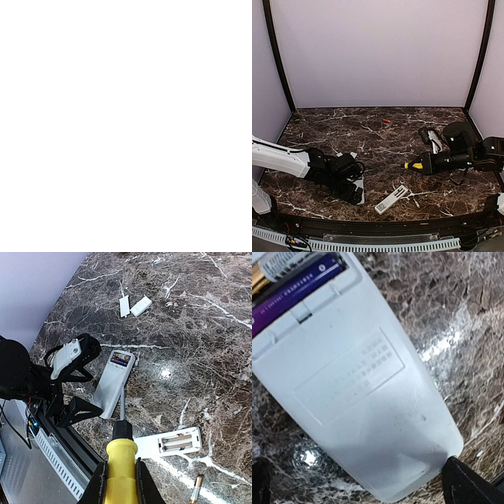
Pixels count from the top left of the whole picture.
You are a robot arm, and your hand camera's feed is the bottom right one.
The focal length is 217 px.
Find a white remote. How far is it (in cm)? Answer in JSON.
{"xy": [344, 383], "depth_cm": 7.6}
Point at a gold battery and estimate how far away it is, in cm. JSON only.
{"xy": [274, 267], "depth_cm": 6.3}
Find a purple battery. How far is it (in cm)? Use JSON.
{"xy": [290, 292], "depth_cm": 6.8}
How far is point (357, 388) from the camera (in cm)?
7.7
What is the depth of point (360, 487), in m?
0.108
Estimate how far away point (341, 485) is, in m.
0.106
